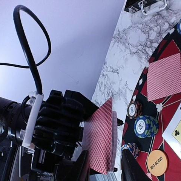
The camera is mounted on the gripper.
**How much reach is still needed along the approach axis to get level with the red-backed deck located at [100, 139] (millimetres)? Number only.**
23

